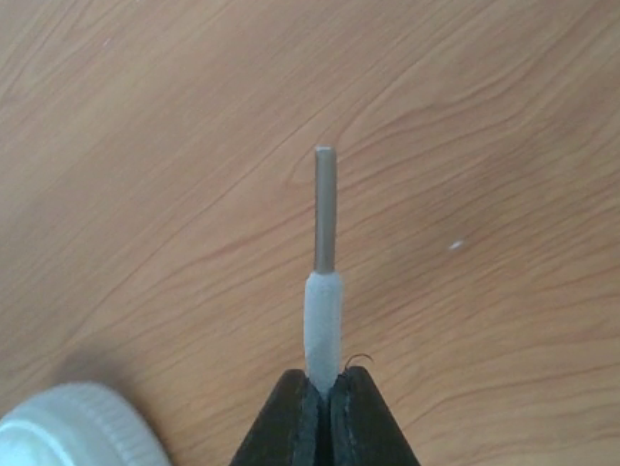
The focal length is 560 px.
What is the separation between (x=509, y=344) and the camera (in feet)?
0.647

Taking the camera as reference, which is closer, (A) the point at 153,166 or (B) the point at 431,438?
(B) the point at 431,438

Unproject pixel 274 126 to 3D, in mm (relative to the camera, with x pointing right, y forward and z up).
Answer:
(-17, 265, 51)

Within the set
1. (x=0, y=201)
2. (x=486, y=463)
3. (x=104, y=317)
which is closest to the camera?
(x=486, y=463)

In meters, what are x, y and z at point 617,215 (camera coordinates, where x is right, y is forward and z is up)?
(0.104, 0.186, 0.006)

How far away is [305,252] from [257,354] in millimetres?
50

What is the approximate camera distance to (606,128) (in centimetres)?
19.2

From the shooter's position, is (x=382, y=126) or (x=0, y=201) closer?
(x=382, y=126)

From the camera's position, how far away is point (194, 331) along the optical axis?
269 millimetres

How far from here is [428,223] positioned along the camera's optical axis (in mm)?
219

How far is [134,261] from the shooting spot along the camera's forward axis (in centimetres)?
29.7

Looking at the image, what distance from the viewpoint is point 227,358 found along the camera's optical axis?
0.257m

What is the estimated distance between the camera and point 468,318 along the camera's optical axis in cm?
20.6

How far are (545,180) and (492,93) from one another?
41 millimetres

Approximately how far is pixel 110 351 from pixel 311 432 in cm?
24.5

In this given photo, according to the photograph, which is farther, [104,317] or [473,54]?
[104,317]

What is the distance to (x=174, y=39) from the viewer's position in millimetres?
311

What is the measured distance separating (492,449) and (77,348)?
0.220 m

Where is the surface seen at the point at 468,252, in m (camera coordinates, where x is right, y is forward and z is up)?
(0.059, 0.209, -0.007)

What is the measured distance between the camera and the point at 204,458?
254mm

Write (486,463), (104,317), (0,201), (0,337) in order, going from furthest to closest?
(0,201) > (0,337) > (104,317) > (486,463)

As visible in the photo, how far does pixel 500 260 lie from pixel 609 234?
3.7 centimetres
